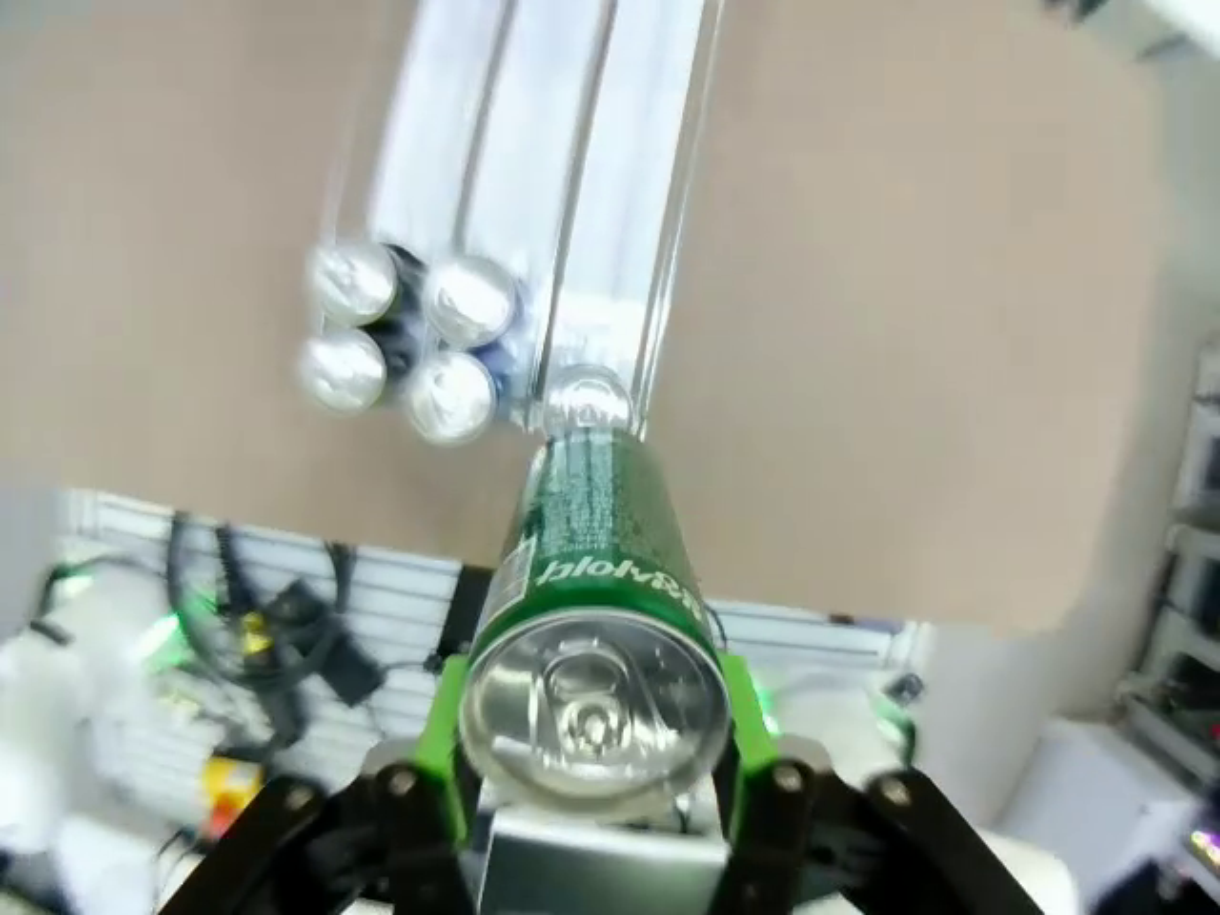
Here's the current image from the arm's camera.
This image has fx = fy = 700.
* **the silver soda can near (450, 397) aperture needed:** 2.0 inches
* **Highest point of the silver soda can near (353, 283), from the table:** 5.0 inches
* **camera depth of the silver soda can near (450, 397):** 14.9 inches
